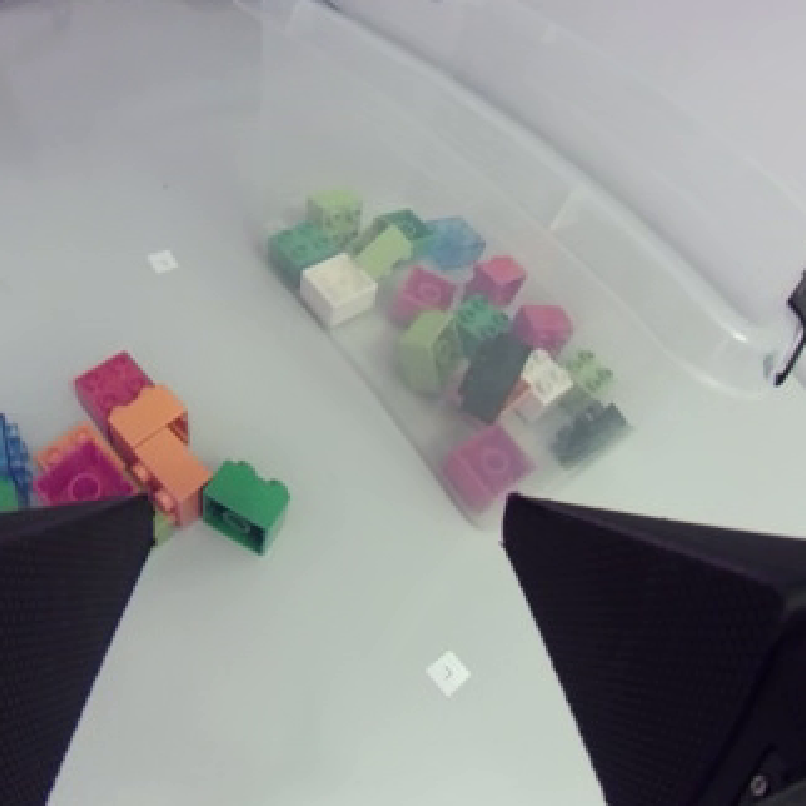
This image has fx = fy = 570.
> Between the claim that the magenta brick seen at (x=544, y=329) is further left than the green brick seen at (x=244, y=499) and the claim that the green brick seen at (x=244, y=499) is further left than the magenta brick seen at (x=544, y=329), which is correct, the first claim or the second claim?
The second claim.
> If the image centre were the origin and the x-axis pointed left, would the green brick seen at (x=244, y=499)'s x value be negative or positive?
Positive.
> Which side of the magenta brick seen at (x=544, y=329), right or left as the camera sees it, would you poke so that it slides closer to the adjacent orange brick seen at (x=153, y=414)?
Right.
